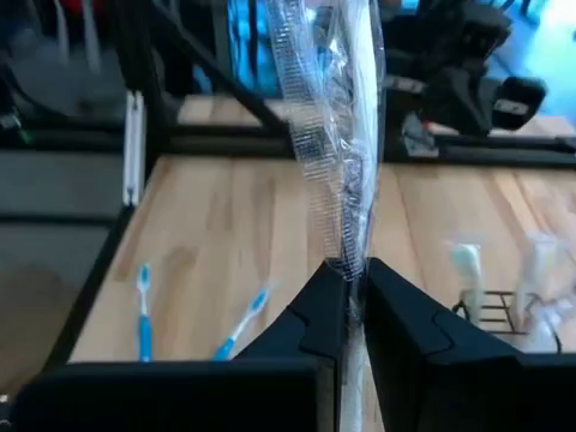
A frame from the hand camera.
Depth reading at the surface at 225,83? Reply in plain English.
The camera is 54.2 centimetres from the surface at 225,83.
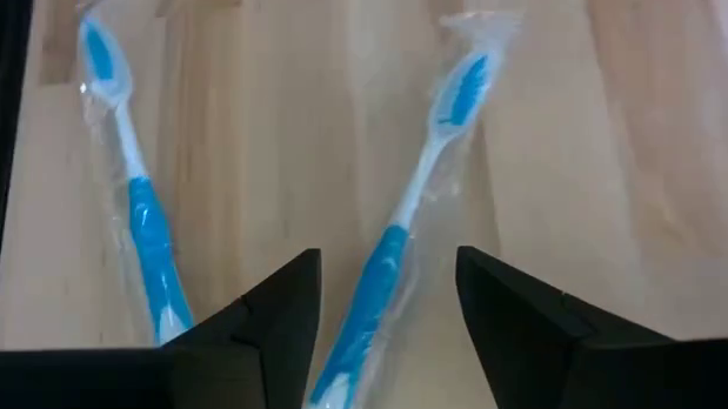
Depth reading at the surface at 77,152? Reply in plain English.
The camera is 14.9 centimetres from the surface at 77,152.
